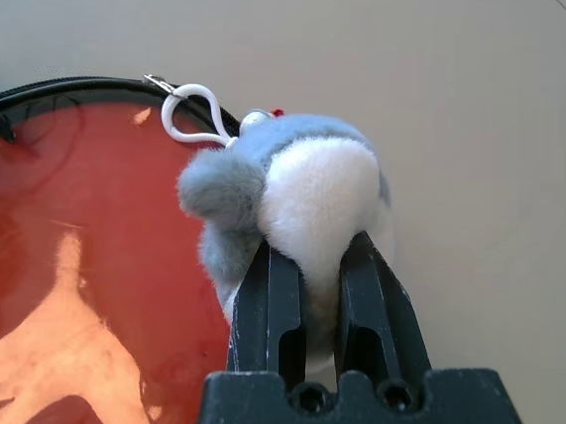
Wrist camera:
(1) I need to know which of the point at (x=210, y=303) and the small grey-and-white plush charm located at (x=286, y=193) is farther from the camera.
Solution: Probably the point at (x=210, y=303).
(2) please estimate depth for the point at (x=256, y=342)
Solution: The point at (x=256, y=342) sits about 80 millimetres away.
(3) Judging from the image, how far is the small grey-and-white plush charm located at (x=286, y=193) from the point at (x=196, y=188)?
Solution: Somewhere around 23 millimetres.
(4) Judging from the image, how far is the point at (x=252, y=301) from the point at (x=210, y=303)?
Solution: Around 76 millimetres, point to point.
(5) Say how far the point at (x=113, y=323) is from the point at (x=306, y=184).
Solution: Just about 101 millimetres.
(6) Work out how far the point at (x=256, y=342) is from the point at (x=401, y=301).
Solution: Best guess: 34 millimetres.
(7) From this vantage point, how far off is the point at (x=252, y=301)?
Solution: 90 millimetres from the camera.
